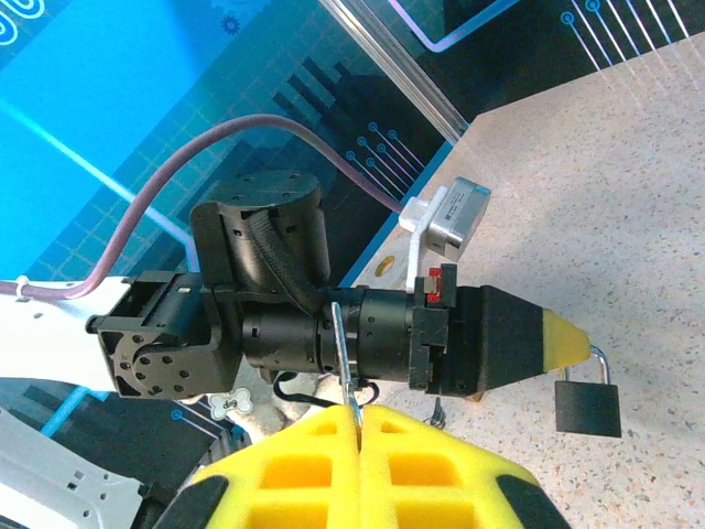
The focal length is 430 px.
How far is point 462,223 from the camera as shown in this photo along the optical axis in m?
0.25

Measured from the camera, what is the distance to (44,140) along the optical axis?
0.63 m

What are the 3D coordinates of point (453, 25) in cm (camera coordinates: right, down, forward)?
(16.0, -39.1, 68.8)

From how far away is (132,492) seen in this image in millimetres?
416

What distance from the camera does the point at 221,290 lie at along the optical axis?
0.789 ft

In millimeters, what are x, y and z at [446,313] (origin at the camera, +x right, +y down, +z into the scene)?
(47, 23, 220)

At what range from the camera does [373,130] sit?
832 mm

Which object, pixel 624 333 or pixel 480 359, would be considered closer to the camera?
pixel 480 359

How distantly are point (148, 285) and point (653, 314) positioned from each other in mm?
352

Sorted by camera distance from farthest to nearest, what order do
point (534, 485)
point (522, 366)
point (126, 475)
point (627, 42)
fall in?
point (126, 475), point (627, 42), point (522, 366), point (534, 485)

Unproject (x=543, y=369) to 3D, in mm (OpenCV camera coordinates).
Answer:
(101, 54, 228)

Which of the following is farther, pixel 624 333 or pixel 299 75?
pixel 299 75

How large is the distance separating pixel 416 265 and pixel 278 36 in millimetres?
658

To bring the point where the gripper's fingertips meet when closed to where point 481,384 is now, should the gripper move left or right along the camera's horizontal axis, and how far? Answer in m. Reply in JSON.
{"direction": "right", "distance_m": 0.068}

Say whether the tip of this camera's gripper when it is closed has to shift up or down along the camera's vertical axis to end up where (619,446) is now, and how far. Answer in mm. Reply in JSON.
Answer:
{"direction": "down", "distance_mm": 77}

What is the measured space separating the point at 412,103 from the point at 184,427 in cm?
73.8

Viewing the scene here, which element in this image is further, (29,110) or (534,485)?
(29,110)

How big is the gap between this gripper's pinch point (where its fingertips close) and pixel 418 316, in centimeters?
13.3

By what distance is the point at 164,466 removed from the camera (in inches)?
28.87

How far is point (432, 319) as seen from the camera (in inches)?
8.68

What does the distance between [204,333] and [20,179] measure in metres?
0.56

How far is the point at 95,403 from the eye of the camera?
0.68 metres

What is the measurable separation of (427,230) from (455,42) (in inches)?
23.18

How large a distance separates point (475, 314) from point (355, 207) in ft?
1.99

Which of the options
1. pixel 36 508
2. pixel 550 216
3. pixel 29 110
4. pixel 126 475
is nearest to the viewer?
pixel 36 508

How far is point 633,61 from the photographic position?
0.54 metres

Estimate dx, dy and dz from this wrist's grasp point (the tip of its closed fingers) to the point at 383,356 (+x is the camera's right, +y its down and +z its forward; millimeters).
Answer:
(16, 15, 152)
